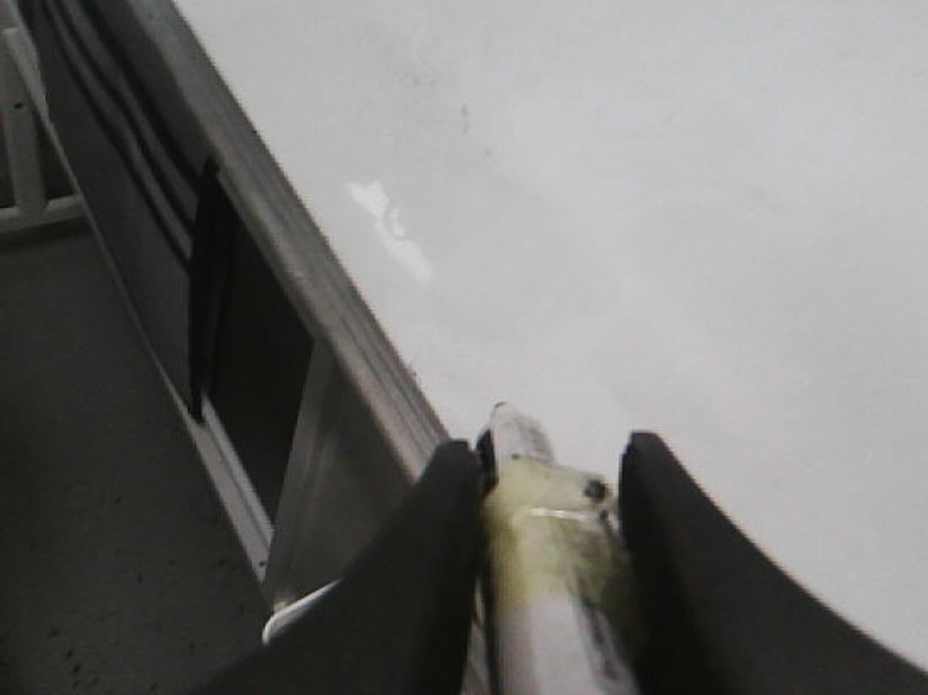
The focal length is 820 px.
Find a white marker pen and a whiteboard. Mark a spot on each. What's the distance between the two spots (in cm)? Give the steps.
White marker pen: at (550, 562), depth ≈ 9.2 cm
Whiteboard: at (710, 188), depth ≈ 27.8 cm
Gap in the image plane ≈ 8.1 cm
Depth gap = 27.8 − 9.2 = 18.6 cm
Total distance = √(gap in the image plane² + depth gap²) = √(8.1² + 18.6²) = 20.3 cm
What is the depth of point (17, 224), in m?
1.24
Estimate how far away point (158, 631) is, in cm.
100.3
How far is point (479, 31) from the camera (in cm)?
32.3
